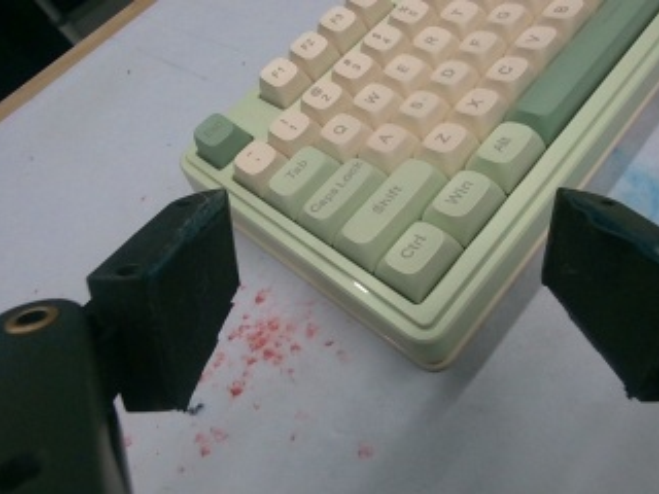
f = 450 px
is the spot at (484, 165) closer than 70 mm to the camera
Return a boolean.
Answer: False
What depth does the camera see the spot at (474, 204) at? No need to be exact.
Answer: 132 mm.
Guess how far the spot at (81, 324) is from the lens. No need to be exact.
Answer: 73 mm.
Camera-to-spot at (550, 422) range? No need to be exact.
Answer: 119 mm.
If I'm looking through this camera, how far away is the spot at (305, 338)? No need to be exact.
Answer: 162 mm.
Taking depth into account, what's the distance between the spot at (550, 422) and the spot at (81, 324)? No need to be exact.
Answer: 116 mm.
